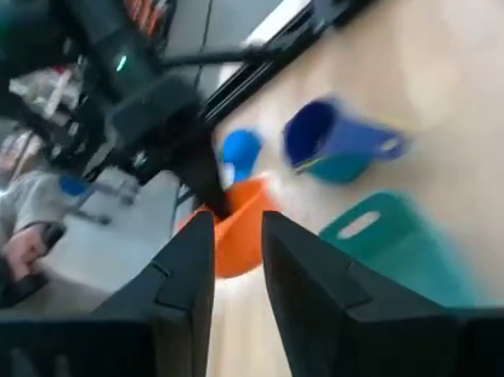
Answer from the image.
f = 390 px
hand lateral shift for the dark blue measuring cup at 334,143: right by 107 millimeters
the dark blue measuring cup at 334,143 distance along gripper axis: 244 millimeters
jaw tip to the orange cup at 237,229 distance: 125 millimeters
